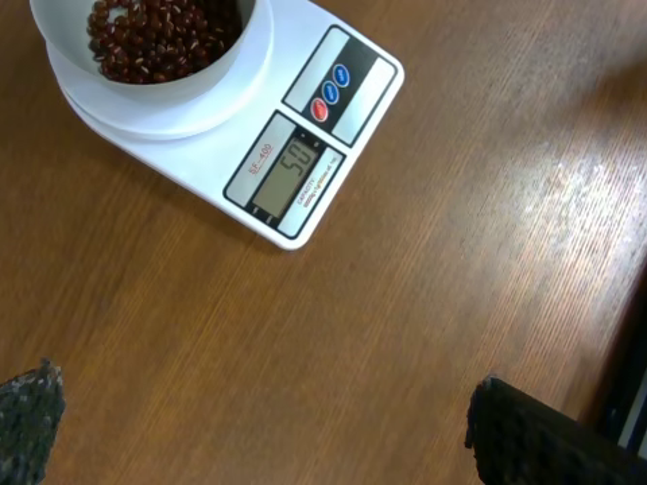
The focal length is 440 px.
Q1. Give me the side offset to the scale at column 259, row 143, measured from the fingertips.
A1. 0.9 centimeters left

Q2. What is the fingertip distance to the bowl at column 193, row 86?
(A) 18.9 centimeters
(B) 5.5 centimeters
(C) 35.2 centimeters
(D) 10.2 centimeters
A2. (A) 18.9 centimeters

Q3. Along the approach vector, what's the offset from the TCP to the scale at column 259, row 143?
(A) 21.2 centimeters
(B) 66.7 centimeters
(C) 118.3 centimeters
(D) 37.6 centimeters
A3. (A) 21.2 centimeters

